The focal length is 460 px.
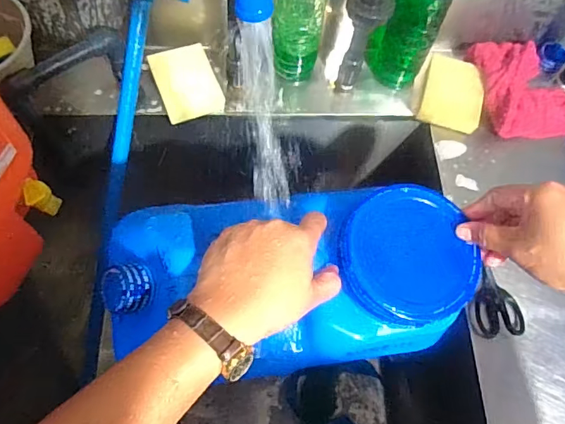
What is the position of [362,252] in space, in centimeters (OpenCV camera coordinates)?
(6.7, 3.4, 38.7)

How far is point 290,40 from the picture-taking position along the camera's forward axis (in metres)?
0.596

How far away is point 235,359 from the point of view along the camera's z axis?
29.7cm

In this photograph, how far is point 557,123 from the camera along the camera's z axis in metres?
0.628

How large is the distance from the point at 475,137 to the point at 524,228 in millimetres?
300

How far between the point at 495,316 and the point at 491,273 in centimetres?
4.9

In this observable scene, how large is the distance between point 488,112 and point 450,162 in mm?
85

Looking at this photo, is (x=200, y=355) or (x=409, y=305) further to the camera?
(x=409, y=305)

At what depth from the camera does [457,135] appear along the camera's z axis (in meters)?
0.624

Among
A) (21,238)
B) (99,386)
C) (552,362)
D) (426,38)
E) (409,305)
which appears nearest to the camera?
(99,386)

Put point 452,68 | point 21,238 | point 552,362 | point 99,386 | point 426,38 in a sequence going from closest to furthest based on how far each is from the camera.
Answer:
1. point 99,386
2. point 21,238
3. point 552,362
4. point 426,38
5. point 452,68

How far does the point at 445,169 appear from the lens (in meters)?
0.602

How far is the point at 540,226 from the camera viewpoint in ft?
1.149

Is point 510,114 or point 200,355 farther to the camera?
point 510,114

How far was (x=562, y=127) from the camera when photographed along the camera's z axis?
629 mm

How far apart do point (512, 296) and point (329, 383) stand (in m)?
0.382

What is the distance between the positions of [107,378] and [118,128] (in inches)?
15.24

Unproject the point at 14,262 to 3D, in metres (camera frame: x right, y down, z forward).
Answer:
(-0.276, 0.053, 0.467)

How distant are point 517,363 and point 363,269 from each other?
0.828ft

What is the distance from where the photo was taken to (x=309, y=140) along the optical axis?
644mm

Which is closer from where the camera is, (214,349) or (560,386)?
(214,349)

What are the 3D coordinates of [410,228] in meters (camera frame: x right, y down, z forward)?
(0.111, 0.014, 0.404)

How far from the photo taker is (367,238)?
0.392 metres
